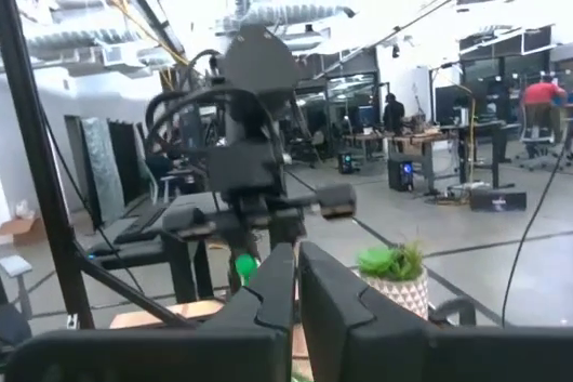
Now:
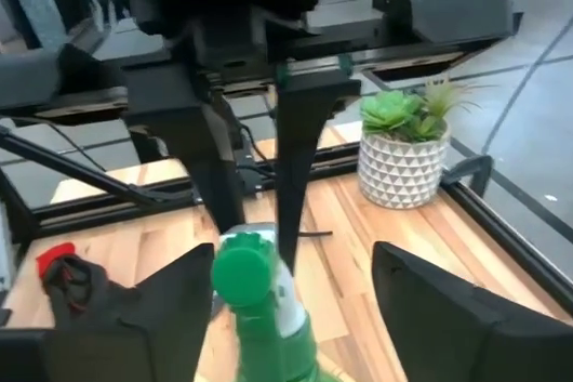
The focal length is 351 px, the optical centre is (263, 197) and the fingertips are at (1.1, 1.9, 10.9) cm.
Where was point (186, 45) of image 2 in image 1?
[237, 206]
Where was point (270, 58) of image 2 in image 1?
[268, 210]
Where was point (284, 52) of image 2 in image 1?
[274, 208]
